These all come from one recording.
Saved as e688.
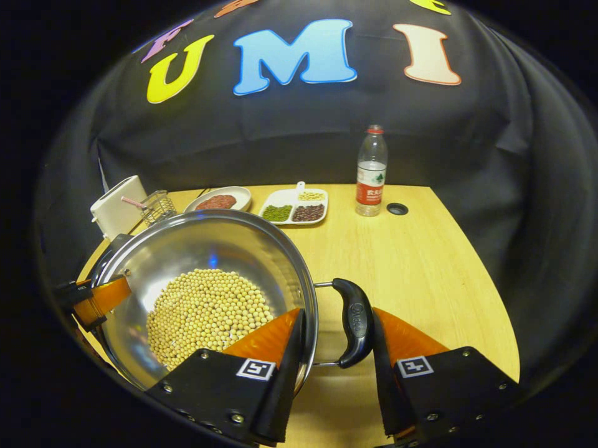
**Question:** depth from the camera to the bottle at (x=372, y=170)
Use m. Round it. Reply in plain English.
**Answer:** Maybe 0.38 m.

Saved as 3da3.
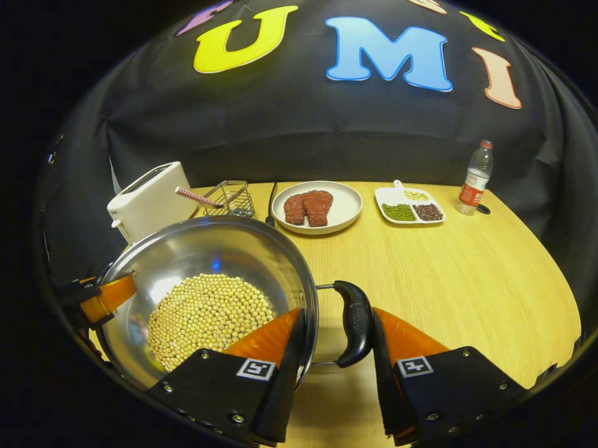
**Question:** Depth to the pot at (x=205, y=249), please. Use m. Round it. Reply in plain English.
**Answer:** The camera is 0.25 m from the pot at (x=205, y=249).

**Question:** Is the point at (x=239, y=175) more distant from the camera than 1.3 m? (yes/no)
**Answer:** no

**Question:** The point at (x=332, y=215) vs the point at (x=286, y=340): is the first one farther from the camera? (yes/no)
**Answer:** yes

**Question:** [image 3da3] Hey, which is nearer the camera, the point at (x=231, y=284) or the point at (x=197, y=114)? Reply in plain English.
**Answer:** The point at (x=231, y=284) is closest.

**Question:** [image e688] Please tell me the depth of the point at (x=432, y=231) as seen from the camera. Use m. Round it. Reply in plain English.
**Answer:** 0.36 m, roughly.

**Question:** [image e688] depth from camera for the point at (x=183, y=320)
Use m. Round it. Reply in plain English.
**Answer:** Roughly 0.18 m.

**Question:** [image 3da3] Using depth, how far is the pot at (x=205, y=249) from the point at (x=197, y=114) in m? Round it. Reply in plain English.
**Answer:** Just about 0.52 m.

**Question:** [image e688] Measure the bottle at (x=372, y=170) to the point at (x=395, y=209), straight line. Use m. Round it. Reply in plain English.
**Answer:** Straight line: 0.14 m.

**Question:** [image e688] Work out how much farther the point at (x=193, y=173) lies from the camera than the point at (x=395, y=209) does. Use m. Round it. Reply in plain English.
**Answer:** Approximately 0.22 m.

